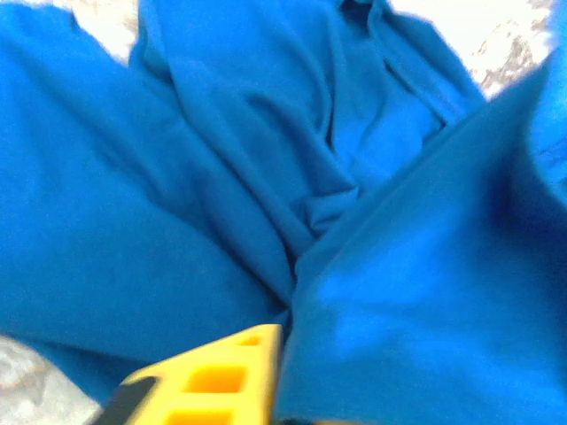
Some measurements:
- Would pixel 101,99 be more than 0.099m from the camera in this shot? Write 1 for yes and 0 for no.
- 1
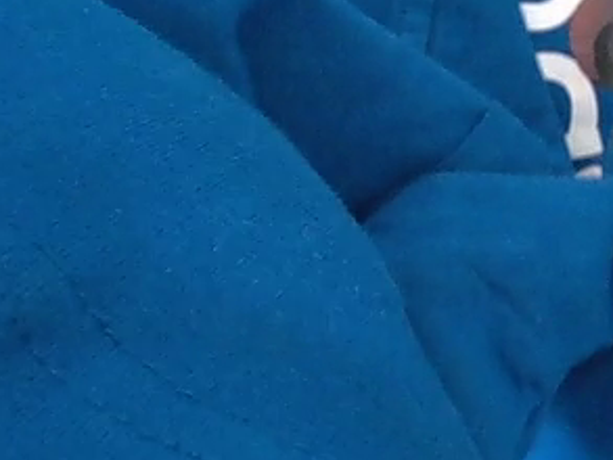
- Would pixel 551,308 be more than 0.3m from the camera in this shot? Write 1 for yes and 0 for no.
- 0
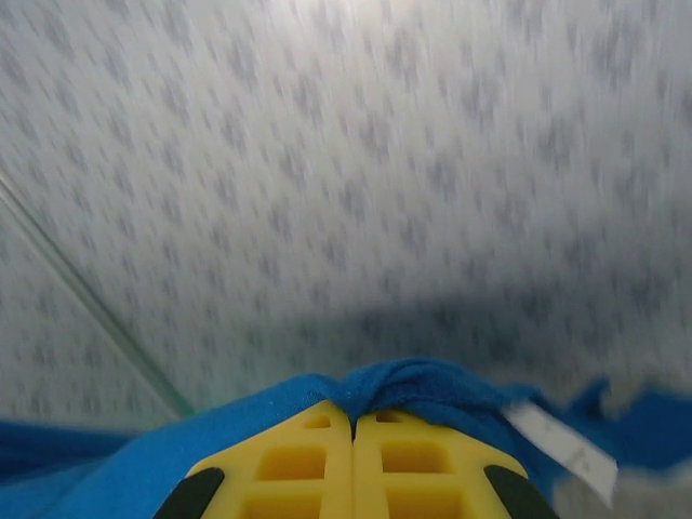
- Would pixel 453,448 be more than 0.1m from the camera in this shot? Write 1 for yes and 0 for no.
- 0
